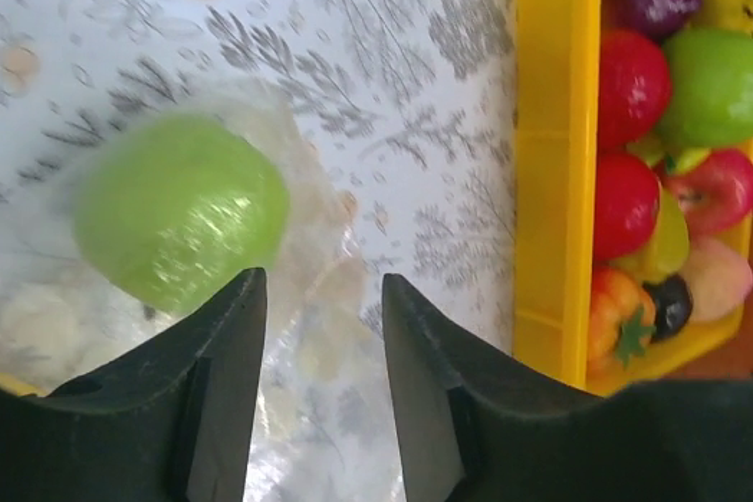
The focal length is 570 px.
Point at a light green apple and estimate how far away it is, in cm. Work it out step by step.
Position in the image: (181, 207)
Opposite edges: (126, 291), (240, 137)
Span in pixels = √((240 - 126)² + (291 - 137)²) = 192 px
Real span ≈ 6.9 cm
Depth = focal length · real span / span in pixels = 570 · 6.9 / 192 = 20.5 cm
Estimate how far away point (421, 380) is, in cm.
9.0
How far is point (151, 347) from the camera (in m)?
0.093
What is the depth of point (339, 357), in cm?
32.8
